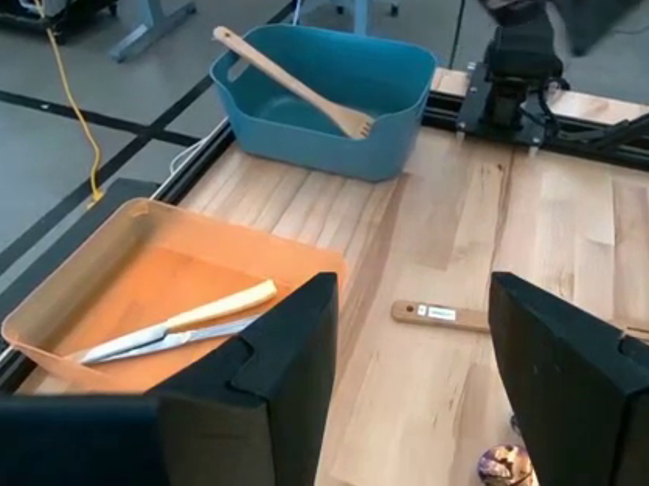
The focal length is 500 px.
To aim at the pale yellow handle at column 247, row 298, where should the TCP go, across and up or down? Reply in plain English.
For the TCP to aim directly at the pale yellow handle at column 247, row 298, the required in-plane correction is 5 inches to the left and 8 inches down.
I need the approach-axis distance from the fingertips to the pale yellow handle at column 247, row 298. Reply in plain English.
Ignoring sideways offset, the pale yellow handle at column 247, row 298 is ahead of the fingertips along the tool axis by 14 inches.
